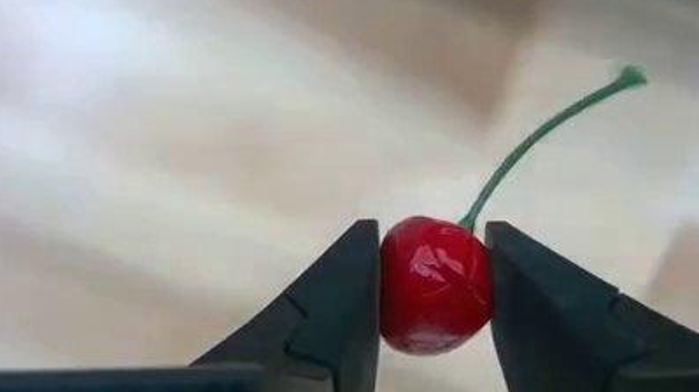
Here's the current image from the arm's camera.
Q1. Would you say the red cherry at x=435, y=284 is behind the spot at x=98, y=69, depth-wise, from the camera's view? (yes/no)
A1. No.

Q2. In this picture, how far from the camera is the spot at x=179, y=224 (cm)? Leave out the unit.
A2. 18.0

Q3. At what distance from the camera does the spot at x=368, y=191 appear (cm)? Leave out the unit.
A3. 16.2

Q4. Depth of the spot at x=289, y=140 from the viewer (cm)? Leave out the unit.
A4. 16.3

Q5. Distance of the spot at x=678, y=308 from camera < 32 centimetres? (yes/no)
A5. Yes.

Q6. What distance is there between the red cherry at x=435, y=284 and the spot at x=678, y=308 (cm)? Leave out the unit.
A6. 9.3

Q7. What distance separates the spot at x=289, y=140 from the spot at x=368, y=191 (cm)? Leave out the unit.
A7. 2.7

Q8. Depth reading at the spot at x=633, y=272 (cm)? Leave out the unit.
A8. 15.2

